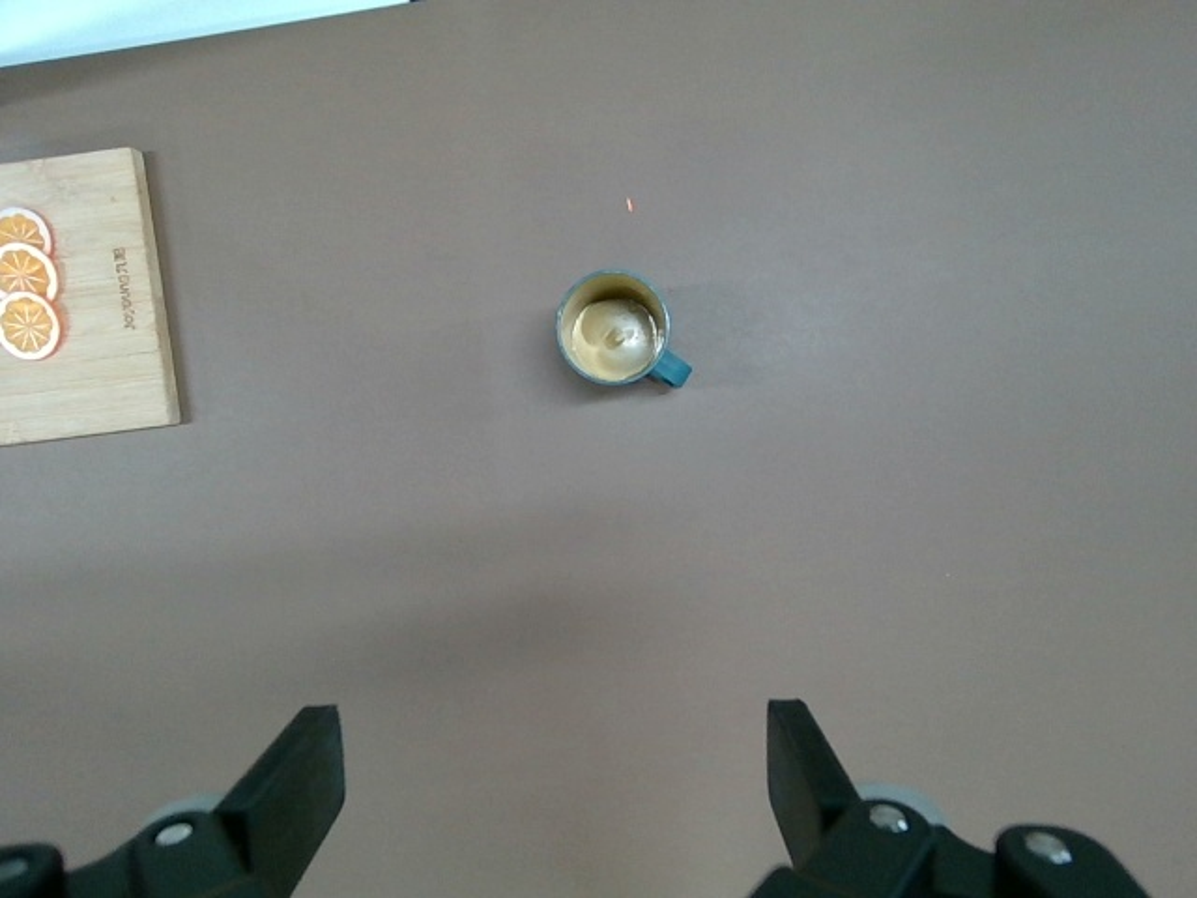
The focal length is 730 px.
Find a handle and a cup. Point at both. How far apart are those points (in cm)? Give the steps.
Handle: pixel (670, 373), depth ≈ 59.4 cm
Cup: pixel (612, 318), depth ≈ 61.3 cm
Difference in the image plane ≈ 6.7 cm
Depth difference = 61.3 − 59.4 = 1.9 cm
Total distance = √(difference in the image plane² + depth difference²) = √(6.7² + 1.9²) = 7.0 cm
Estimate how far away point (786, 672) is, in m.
0.625
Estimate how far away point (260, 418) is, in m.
0.640
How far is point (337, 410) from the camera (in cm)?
63.6
